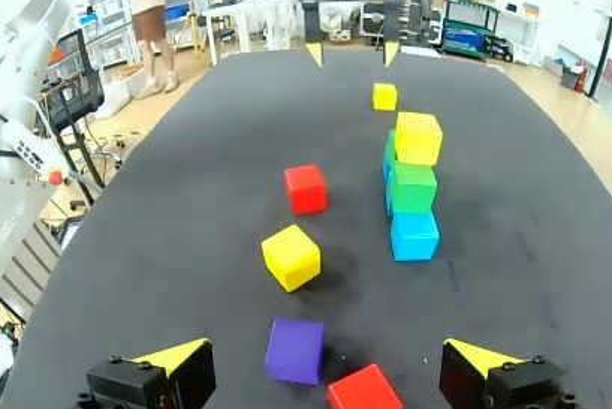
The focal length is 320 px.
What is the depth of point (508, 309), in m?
0.219
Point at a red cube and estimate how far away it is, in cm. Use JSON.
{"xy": [364, 400], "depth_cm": 15.0}
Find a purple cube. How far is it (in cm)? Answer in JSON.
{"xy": [294, 352], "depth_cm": 16.7}
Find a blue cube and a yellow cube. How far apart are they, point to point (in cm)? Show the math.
Blue cube: at (413, 235), depth: about 23.0 cm
Yellow cube: at (291, 255), depth: about 21.4 cm
Difference across the image: about 8.9 cm
Depth difference = 23.0 - 21.4 = 1.6 cm
Distance = sqrt(difference across the image^2 + depth difference^2) = sqrt(8.9^2 + 1.6^2) = 9.0 cm
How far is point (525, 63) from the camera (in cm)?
358.9
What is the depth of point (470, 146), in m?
0.375
